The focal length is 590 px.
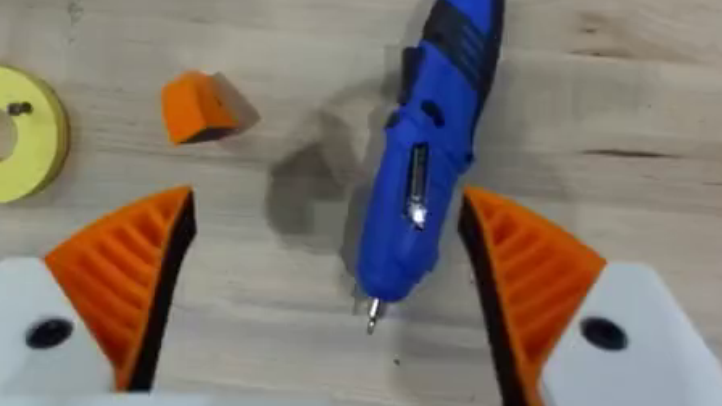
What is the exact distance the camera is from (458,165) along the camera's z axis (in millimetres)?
354

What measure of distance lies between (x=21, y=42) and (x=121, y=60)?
6.9 centimetres

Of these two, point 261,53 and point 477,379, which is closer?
point 261,53

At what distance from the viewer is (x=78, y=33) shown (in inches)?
14.52

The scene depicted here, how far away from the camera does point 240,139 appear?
382mm

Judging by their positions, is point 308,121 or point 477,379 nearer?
point 308,121

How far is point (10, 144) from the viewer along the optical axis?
37.5 centimetres

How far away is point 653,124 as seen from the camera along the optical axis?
388mm

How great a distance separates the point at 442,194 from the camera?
0.353m

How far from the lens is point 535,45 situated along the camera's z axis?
37.9 cm

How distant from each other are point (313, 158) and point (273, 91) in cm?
5.2

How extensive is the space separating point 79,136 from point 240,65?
119 millimetres

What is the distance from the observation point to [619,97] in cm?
38.5

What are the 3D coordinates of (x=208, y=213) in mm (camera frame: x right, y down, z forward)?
(-102, 7, 389)

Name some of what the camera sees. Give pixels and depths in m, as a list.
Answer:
- blue screwdriver (423, 198): 0.345 m
- small dark screw (21, 110): 0.351 m

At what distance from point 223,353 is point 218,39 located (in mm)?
212

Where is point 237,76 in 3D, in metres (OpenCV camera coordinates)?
(-0.081, -0.083, 0.376)
